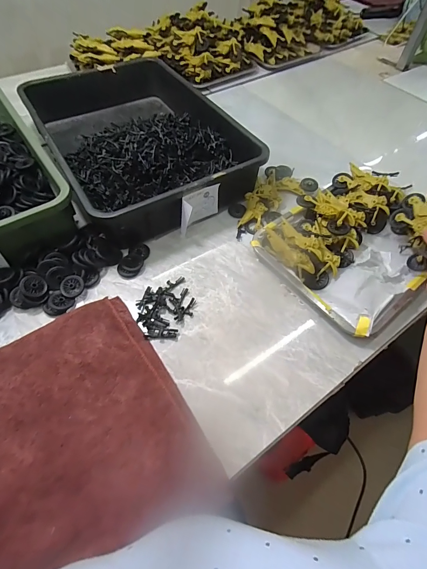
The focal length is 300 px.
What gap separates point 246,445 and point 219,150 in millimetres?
578

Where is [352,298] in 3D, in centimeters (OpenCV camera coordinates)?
(22.5, 2.2, 48.7)

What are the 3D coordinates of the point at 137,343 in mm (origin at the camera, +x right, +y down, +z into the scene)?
(-115, 89, 454)

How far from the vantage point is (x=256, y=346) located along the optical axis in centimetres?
46.9

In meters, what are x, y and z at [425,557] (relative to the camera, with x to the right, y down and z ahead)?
(0.155, 0.200, 0.220)

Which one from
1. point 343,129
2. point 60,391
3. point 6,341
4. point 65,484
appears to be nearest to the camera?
point 65,484

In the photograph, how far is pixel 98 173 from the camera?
0.605 metres

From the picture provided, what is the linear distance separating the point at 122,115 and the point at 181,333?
0.689 metres

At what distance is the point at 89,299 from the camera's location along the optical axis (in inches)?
19.64

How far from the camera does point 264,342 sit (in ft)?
1.546

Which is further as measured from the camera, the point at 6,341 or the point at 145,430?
the point at 6,341

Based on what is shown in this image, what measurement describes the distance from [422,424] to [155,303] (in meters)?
0.391

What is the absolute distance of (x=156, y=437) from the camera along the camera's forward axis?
38.4cm

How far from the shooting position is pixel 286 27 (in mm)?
1025

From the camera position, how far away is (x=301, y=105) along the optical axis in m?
0.914

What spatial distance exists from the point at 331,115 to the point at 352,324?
0.722 m

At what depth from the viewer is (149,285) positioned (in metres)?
0.516

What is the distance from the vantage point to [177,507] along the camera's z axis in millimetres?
347

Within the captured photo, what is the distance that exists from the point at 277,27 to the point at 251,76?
0.221 meters

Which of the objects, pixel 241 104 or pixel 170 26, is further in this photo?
pixel 170 26

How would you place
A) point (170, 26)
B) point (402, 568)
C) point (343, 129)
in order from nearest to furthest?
point (402, 568) < point (343, 129) < point (170, 26)

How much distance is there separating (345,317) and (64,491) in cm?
44.3
